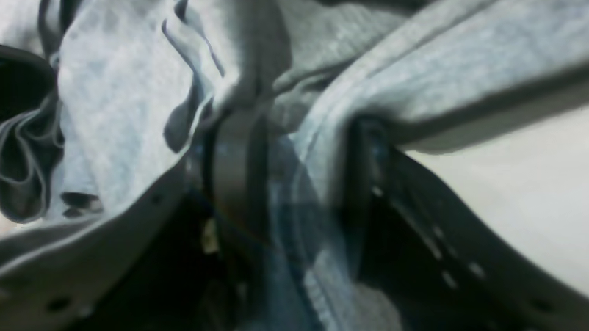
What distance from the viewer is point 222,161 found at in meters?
0.09

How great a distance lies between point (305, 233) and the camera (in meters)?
0.09

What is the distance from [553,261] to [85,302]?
81 millimetres

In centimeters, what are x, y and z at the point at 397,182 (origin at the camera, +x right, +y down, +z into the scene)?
(2.1, 0.3, 8.0)

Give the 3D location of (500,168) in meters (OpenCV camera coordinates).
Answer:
(0.043, 0.001, 0.080)

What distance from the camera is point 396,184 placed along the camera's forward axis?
0.08m

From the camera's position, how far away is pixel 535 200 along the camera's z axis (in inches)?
3.08

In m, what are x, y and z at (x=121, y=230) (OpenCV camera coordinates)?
(-0.032, 0.012, 0.077)

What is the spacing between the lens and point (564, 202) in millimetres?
75

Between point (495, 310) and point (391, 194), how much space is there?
0.03 meters

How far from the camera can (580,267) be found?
71mm

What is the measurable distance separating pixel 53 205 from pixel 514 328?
21.4 centimetres

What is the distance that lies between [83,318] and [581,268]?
83 mm

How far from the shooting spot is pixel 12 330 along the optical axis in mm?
52

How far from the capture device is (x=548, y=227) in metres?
0.08

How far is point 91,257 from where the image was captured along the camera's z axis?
0.07m
